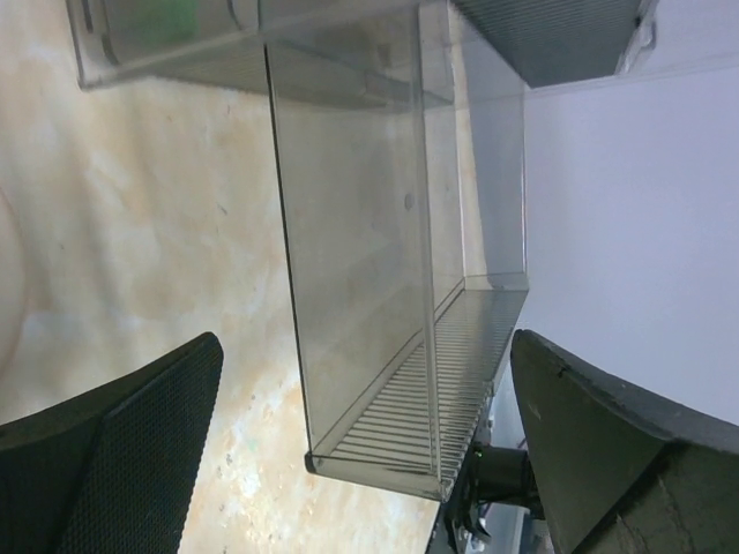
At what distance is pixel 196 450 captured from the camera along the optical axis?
0.12 metres

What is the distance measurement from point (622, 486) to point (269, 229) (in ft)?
0.63

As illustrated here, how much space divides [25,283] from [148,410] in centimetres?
6.7

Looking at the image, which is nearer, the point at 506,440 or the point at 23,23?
the point at 23,23

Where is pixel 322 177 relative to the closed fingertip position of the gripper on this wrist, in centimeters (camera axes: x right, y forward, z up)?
(-1.3, 0.1, 4.9)

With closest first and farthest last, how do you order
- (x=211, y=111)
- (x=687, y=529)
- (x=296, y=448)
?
(x=687, y=529), (x=211, y=111), (x=296, y=448)

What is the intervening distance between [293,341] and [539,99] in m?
0.57

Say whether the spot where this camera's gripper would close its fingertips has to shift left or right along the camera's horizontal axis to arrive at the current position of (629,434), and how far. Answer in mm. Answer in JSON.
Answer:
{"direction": "right", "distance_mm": 44}

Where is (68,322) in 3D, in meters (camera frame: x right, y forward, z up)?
(-0.089, 0.146, -0.013)

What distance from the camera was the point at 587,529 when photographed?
9.7cm

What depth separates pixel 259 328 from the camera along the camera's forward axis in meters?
0.23

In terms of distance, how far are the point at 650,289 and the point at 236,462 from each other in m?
0.70

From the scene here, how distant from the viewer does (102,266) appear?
0.16 m

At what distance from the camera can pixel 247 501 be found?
22.1 cm

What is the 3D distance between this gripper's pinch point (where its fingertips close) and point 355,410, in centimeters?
3.4

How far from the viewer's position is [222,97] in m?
0.21

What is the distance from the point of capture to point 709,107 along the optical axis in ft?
2.03

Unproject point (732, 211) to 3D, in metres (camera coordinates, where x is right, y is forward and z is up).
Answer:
(0.480, 0.656, 0.086)

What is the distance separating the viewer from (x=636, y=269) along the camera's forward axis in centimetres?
72.8

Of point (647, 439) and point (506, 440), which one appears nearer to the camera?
point (647, 439)

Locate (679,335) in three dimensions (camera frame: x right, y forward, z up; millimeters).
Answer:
(463, 743, -87)

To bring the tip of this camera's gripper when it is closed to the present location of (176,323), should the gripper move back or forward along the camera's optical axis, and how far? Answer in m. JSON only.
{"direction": "forward", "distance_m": 0.036}

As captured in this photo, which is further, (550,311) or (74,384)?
(550,311)

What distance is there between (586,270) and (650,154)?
0.19 m

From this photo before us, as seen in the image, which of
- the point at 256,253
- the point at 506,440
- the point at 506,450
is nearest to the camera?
the point at 256,253

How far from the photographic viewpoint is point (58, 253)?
5.66 inches

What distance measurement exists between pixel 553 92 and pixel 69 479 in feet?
2.37
